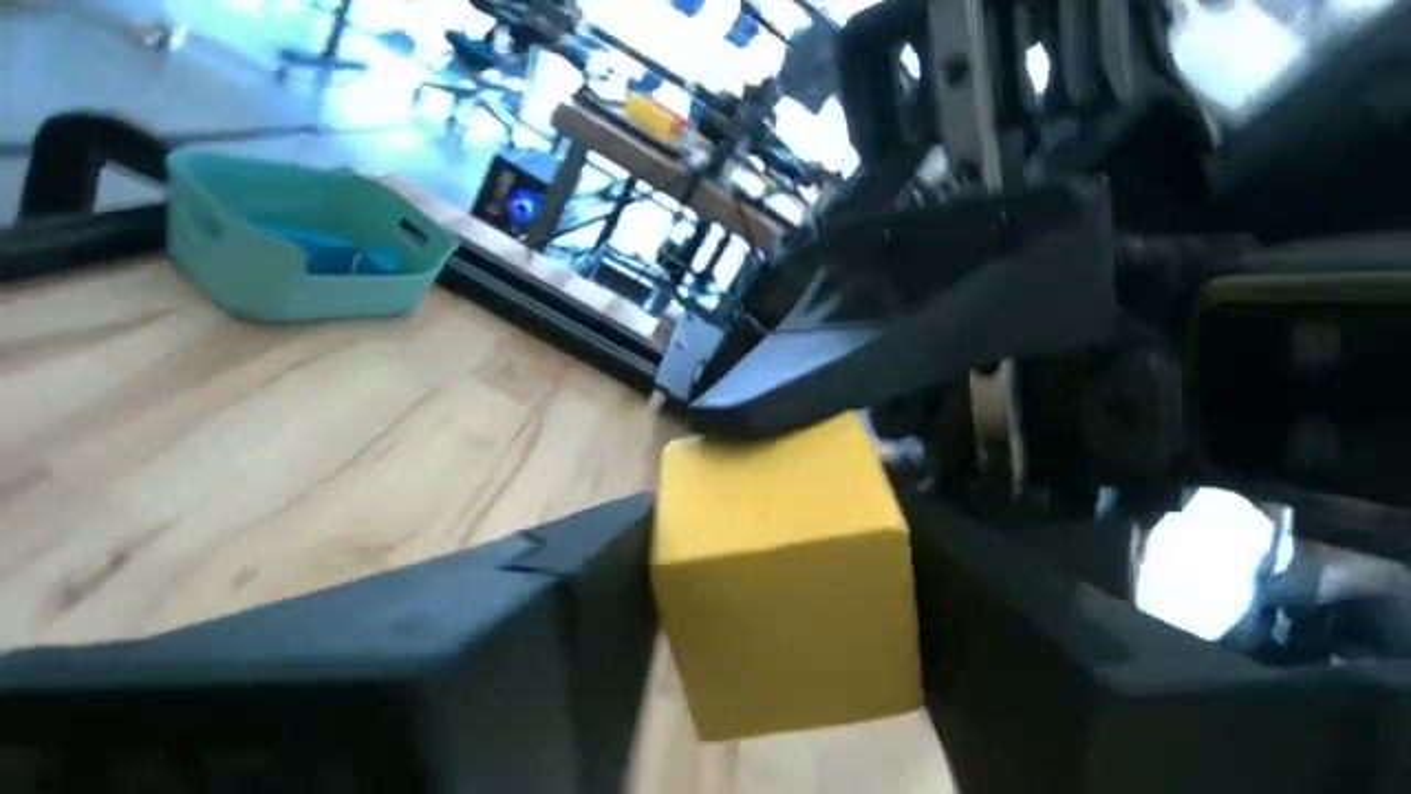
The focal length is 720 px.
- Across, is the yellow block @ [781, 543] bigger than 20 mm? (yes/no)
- Yes
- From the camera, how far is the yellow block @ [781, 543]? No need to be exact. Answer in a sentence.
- The picture puts the yellow block @ [781, 543] at a depth of 85 mm.
